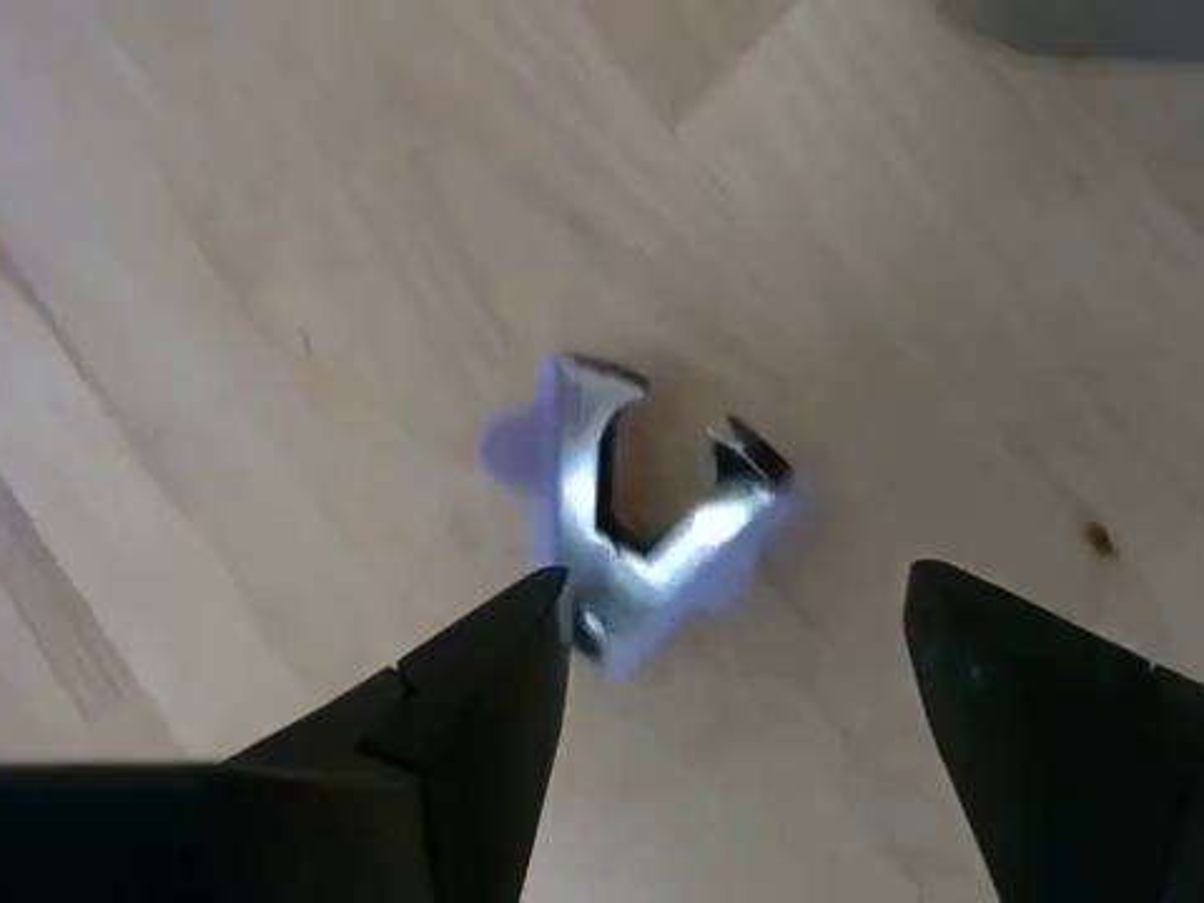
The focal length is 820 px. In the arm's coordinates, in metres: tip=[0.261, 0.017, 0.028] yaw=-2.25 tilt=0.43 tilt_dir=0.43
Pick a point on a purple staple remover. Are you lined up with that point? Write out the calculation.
Purple staple remover: at (640, 585)
Spot straight below the gripper: (792, 536)
Error right in the picture ≈ -0.021 m
Error up in the picture ≈ -0.007 m
Picture right, in the arm's axes = (cos(yaw), sin(yaw)) = (cos(-2.25), sin(-2.25)) = (-0.628, -0.778)
Picture up, in the arm's axes = (-sin(yaw), cos(yaw)) = (0.778, -0.628)
Move = error right × picture right + error up × picture up = -0.021 × (-0.628, -0.778) + (-0.007) × (0.778, -0.628) = (0.008, 0.021) m
New position = tip + move = (0.261, 0.017) + (0.008, 0.021) = (0.269, 0.038) m
Distance to move = √(0.008² + 0.021²) = 0.022 m
Lined up (within 0.02 m)? 0.022 ≥ 0.02, so no
